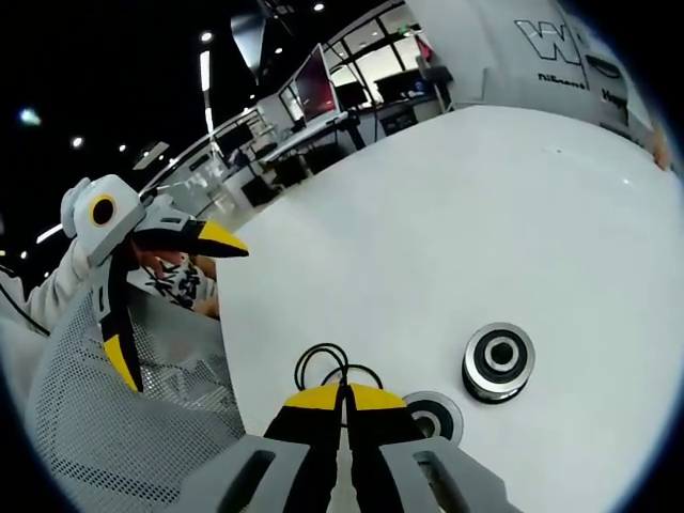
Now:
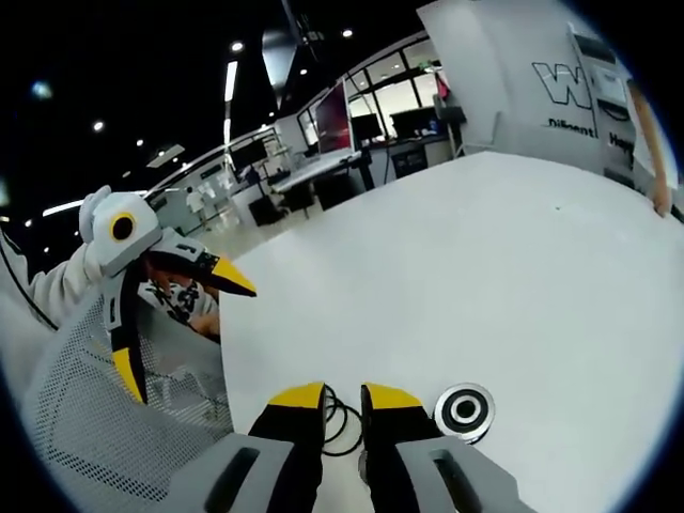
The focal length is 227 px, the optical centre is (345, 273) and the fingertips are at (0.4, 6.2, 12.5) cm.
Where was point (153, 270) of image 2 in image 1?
[141, 254]
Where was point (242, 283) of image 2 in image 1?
[231, 243]
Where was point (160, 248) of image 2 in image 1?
[145, 226]
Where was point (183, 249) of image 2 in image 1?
[168, 222]
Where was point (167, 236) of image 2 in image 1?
[151, 213]
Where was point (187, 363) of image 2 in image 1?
[196, 350]
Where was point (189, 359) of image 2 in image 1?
[196, 344]
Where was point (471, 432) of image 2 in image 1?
[511, 382]
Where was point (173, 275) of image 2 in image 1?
[161, 252]
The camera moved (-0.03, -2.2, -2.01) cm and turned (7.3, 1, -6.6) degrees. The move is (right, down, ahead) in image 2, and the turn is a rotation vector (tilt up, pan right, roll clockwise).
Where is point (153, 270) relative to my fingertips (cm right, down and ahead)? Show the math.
Same point in image 1: (141, 254)
Lens distortion: too large to triangulate
Estimated depth ~ 19.0 cm
Right of the camera ~ -21.8 cm
Down from the camera ~ -0.3 cm
Offset = (right, down, depth) - fingertips = (-21.8, -0.3, 19.0) - (0.4, 6.2, 12.5) = (-22.2, -6.5, 6.5) cm
If I closed now, would that point be between the fingertips? no
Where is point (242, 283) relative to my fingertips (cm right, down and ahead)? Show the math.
Same point in image 1: (231, 243)
Lens distortion: too large to triangulate
Estimated depth ~ 19.1 cm
Right of the camera ~ -9.3 cm
Down from the camera ~ 0.9 cm
Offset = (right, down, depth) - fingertips = (-9.3, 0.9, 19.1) - (0.4, 6.2, 12.5) = (-9.7, -5.3, 6.6) cm
If I closed now, would that point be between the fingertips? no
